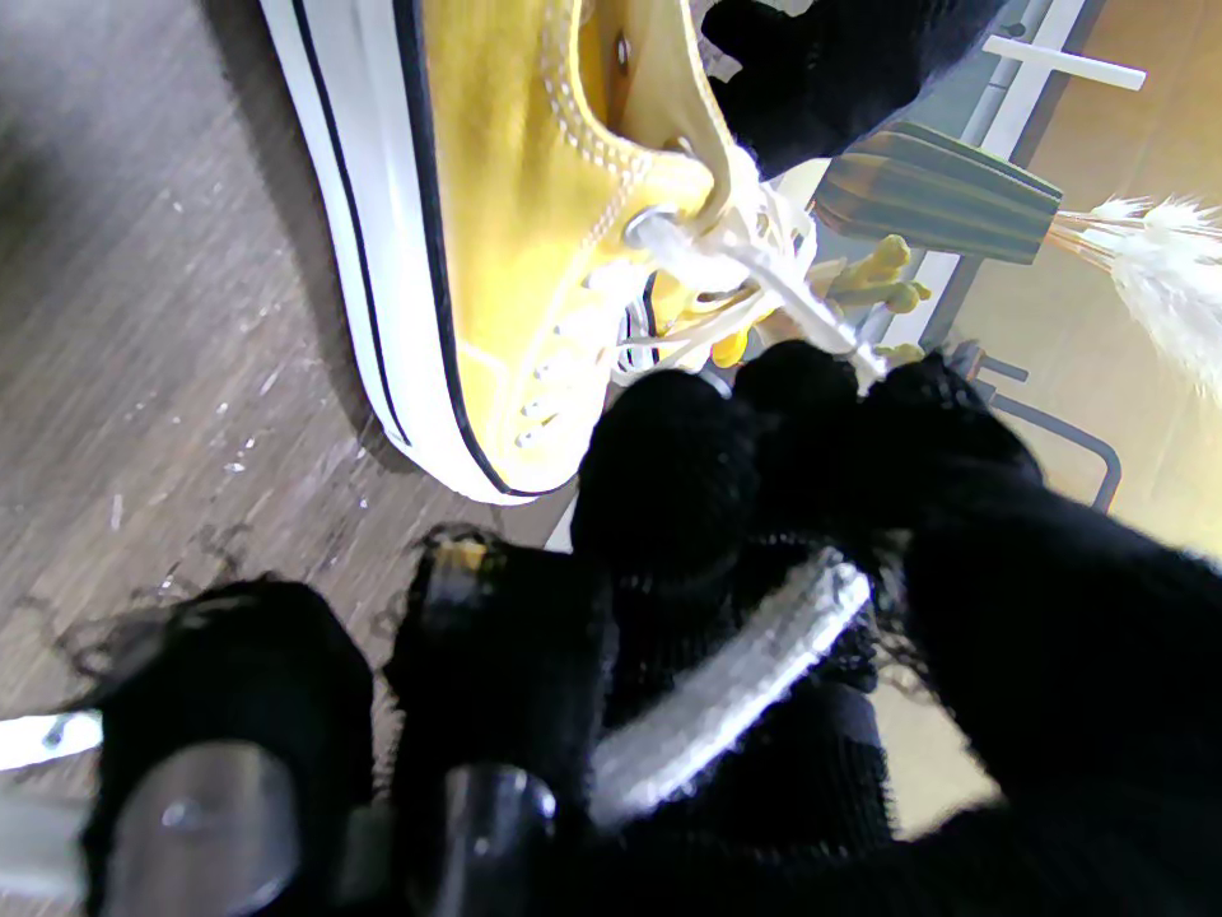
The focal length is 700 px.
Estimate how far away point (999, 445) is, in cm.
8.0
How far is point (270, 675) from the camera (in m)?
0.06
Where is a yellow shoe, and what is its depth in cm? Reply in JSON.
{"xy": [537, 176], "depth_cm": 12.8}
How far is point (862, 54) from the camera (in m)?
0.15
